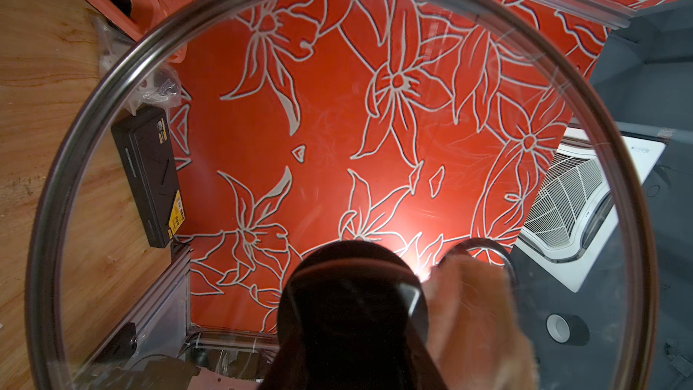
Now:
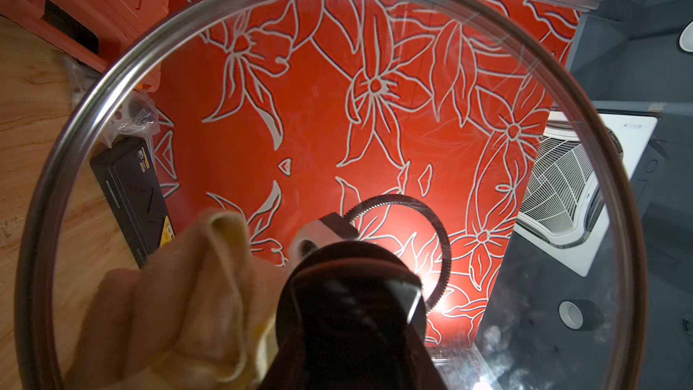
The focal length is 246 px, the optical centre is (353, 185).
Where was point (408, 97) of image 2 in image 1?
[428, 96]
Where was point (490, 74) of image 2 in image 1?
[512, 82]
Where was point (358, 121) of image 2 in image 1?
[376, 115]
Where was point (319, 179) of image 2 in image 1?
[331, 169]
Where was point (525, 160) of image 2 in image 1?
[537, 172]
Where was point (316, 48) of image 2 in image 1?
[343, 37]
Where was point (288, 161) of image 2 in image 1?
[302, 147]
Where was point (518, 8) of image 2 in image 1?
[548, 18]
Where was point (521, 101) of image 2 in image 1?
[540, 112]
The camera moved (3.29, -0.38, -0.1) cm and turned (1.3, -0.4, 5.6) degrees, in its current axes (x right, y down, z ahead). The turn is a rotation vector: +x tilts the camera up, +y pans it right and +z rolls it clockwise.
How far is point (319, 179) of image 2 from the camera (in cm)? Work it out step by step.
Same point in image 1: (331, 169)
Lens distortion: small
With the camera's turn undone = (331, 169) rotated by (-1.3, 0.4, -5.6) degrees = (332, 177)
Shift in x = 332 - 319 = 13 px
Pixels from centre = 332 - 353 = -21 px
Depth = (focal length × move right - pixels from centre × move ahead) / shift = (246 × 3.29 - (-21) × (-0.1)) / 13 = (809.34 - 2.1) / 13 = 807.24 / 13 = 62.1 cm
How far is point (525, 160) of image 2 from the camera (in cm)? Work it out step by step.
Same point in image 1: (537, 172)
Lens distortion: small
With the camera's turn undone = (537, 172) rotated by (-1.3, 0.4, -5.6) degrees = (537, 159)
Shift in x = 537 - 525 = 12 px
Pixels from centre = 537 - 353 = 184 px
Depth = (focal length × move right - pixels from centre × move ahead) / shift = (246 × 3.29 - 184 × (-0.1)) / 12 = (809.34 - (-18.4)) / 12 = 827.74 / 12 = 69.0 cm
